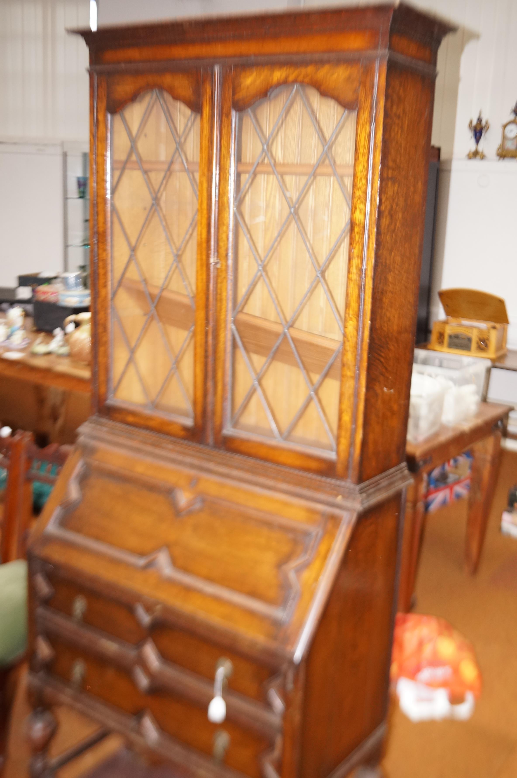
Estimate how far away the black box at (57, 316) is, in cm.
377.7
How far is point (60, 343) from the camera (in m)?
3.486
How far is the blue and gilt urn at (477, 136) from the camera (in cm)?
555.9
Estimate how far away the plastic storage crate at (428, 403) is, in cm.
277.7
